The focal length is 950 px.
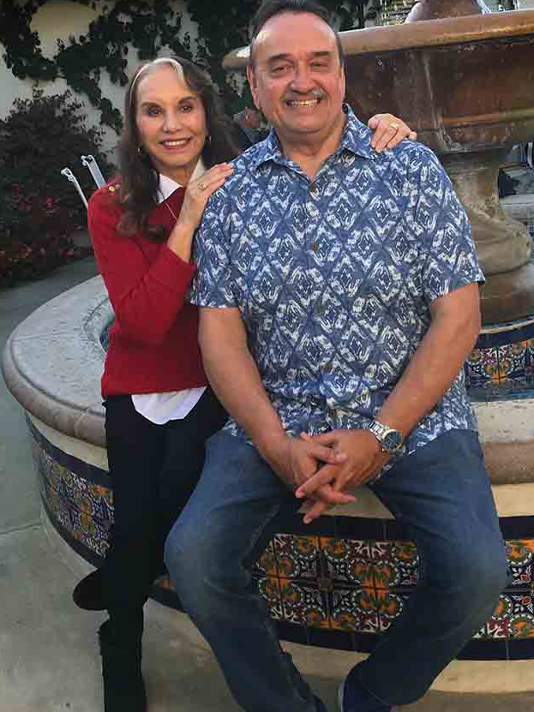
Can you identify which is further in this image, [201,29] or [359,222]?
[201,29]

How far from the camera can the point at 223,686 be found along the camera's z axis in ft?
8.31

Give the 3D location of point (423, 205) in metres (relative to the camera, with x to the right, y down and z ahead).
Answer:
(0.35, -0.34, 2.12)

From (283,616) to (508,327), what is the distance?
1893 millimetres

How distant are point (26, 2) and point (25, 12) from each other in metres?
0.10

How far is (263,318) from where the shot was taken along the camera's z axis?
7.22 ft

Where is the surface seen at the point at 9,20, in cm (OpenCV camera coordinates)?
(-241, -315, 873)

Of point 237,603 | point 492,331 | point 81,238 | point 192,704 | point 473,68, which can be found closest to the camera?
point 237,603

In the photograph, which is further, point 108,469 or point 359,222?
point 108,469

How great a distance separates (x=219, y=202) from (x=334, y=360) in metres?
0.47

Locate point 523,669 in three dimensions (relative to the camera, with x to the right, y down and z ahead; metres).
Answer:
(0.63, 0.77, 2.36)

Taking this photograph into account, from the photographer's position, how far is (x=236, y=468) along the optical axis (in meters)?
2.18

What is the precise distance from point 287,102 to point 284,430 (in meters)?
0.76

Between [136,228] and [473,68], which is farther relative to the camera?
[473,68]

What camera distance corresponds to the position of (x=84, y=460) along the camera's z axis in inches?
111

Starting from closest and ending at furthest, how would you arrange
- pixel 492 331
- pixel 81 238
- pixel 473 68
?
pixel 473 68
pixel 492 331
pixel 81 238

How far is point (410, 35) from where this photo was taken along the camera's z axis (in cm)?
306

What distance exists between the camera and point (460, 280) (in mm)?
2110

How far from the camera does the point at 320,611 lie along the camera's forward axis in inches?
97.1

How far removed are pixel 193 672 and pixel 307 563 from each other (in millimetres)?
477

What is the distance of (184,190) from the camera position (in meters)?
2.45

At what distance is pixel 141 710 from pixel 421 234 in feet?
4.41

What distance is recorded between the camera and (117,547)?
7.79ft
